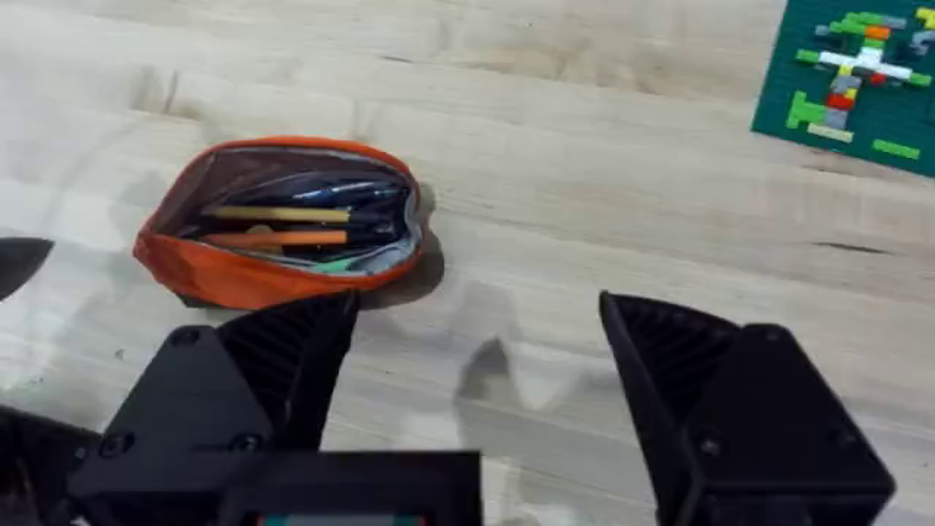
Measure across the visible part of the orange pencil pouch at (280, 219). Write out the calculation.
Physical size: about 20.3 cm
Edge pixels: (136, 240), (418, 200)
Size in the image = sqrt((418 - 136)^2 + (240 - 200)^2) = 285 px
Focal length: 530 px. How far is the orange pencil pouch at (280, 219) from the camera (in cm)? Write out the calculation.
Distance from the camera = focal length * physical size / size in the image = 530 * 20.3 / 285 = 37.8 cm
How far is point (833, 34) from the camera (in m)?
0.427
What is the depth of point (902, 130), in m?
0.414
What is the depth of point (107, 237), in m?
0.491
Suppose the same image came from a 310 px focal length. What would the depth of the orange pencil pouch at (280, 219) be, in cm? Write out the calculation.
Distance from the camera = focal length * physical size / size in the image = 310 * 20.3 / 285 = 22.1 cm
